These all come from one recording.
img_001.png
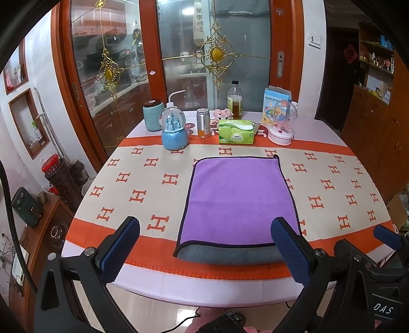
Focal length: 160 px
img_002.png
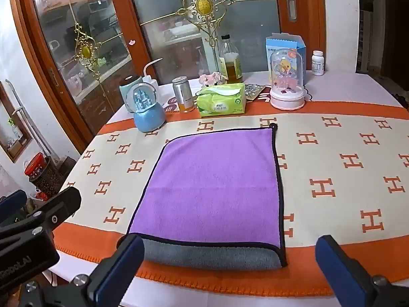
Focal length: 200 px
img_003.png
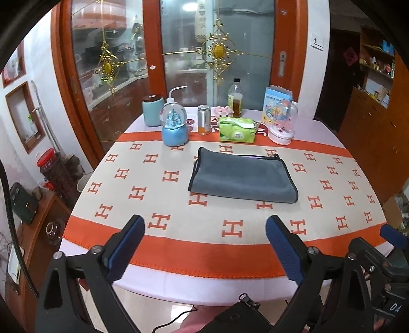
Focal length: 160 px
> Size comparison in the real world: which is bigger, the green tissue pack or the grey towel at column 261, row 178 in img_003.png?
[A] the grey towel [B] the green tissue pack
[A] the grey towel
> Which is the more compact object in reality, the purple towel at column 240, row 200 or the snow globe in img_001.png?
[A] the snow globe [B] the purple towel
[A] the snow globe
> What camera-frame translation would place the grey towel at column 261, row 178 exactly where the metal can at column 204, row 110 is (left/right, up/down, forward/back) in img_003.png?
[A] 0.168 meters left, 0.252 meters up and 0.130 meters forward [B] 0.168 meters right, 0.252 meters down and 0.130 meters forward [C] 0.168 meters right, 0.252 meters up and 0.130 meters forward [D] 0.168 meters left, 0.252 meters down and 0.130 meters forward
[A] 0.168 meters left, 0.252 meters up and 0.130 meters forward
